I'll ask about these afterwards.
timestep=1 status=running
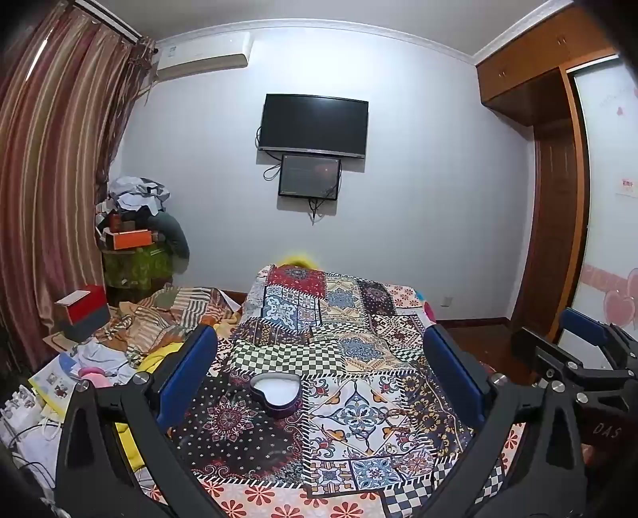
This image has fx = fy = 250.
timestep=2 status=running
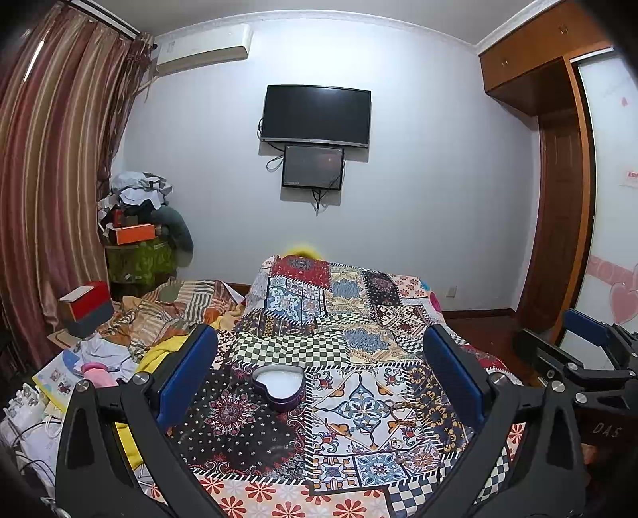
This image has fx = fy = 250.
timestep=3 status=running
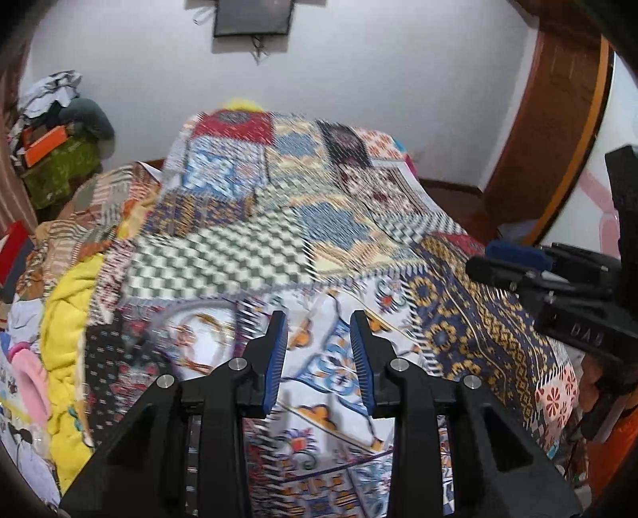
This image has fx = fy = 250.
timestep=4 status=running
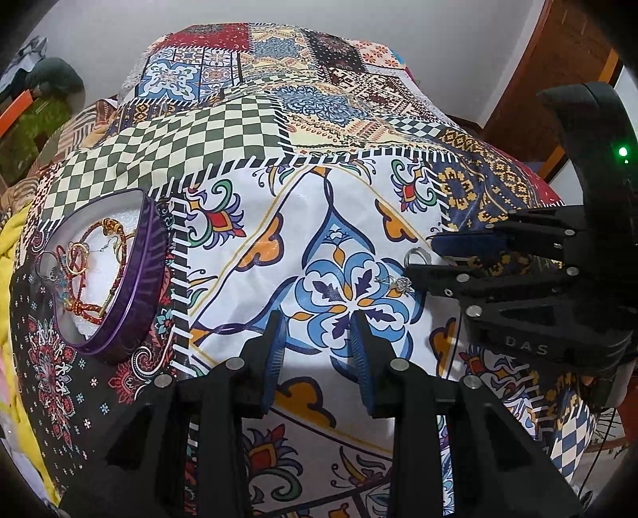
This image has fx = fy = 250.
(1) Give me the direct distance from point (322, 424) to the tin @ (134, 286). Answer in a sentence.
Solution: Measured in 3D, the distance from point (322, 424) to the tin @ (134, 286) is 0.4 feet.
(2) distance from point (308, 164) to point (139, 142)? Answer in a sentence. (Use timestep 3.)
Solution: In the real scene, point (308, 164) and point (139, 142) are separated by 4.3 feet, point to point.
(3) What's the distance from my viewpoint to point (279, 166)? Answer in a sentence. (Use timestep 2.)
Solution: Measured from the camera, point (279, 166) is 5.2 feet away.
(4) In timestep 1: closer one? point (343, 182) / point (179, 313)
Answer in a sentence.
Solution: Comparing point (343, 182) with point (179, 313), the nearer to the camera is point (179, 313).
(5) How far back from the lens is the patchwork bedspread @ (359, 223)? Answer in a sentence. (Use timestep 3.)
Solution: The patchwork bedspread @ (359, 223) appears at a camera distance of 1.4 feet.
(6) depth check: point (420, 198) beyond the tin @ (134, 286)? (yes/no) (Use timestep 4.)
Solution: Yes.
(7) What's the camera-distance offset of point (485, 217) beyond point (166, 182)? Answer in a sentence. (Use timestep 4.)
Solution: Along the viewing axis, point (485, 217) lies beyond point (166, 182) by 0.1 feet.
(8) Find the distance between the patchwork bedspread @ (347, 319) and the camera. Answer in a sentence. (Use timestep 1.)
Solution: The range from the camera to the patchwork bedspread @ (347, 319) is 2.8 feet.
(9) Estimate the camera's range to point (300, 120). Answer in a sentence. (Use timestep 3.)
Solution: The camera is separated from point (300, 120) by 2.3 feet.
